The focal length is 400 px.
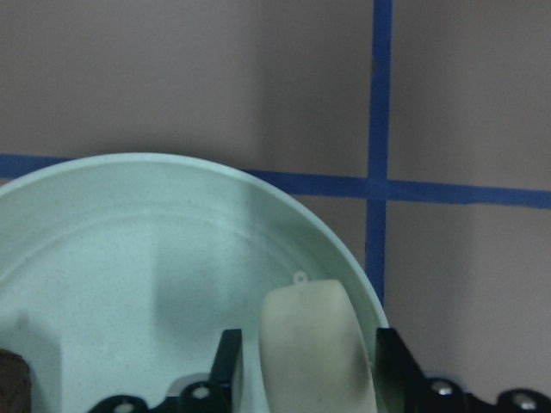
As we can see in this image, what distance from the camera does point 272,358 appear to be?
14.3 centimetres

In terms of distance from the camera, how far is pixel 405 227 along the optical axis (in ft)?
0.637

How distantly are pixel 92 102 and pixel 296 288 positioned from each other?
0.379 feet

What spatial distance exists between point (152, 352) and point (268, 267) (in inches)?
2.36

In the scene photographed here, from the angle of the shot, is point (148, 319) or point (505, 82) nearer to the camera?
point (148, 319)

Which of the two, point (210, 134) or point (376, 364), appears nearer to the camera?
point (376, 364)

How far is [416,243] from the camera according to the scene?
0.640 feet

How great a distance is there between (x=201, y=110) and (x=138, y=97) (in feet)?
0.089

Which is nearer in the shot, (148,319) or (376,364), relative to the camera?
(376,364)

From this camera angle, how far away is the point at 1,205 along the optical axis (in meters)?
0.141

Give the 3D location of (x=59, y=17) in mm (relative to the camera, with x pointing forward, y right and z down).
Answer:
(167, -92, -79)

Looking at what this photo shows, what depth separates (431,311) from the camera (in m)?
0.196

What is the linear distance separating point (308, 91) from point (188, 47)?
0.188 feet

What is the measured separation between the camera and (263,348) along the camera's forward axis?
14.7 centimetres

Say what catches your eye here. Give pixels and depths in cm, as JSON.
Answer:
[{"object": "cream bun", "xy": [315, 335], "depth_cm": 14.3}]

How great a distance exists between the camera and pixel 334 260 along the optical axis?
0.549 ft

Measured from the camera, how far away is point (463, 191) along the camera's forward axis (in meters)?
0.200

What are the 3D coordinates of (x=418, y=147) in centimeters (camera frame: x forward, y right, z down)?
(19.5, 6.8, -2.9)
